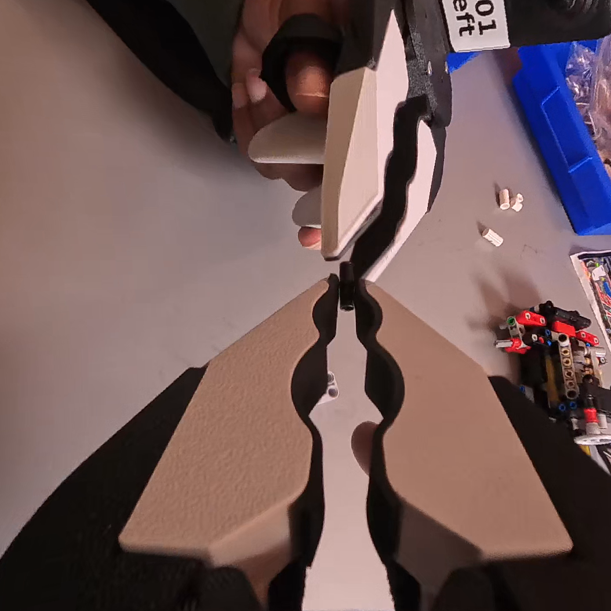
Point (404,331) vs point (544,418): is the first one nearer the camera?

No

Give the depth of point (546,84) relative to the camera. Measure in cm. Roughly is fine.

43 centimetres

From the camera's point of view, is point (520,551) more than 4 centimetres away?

Yes

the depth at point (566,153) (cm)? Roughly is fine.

43 centimetres

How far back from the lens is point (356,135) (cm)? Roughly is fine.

15 centimetres

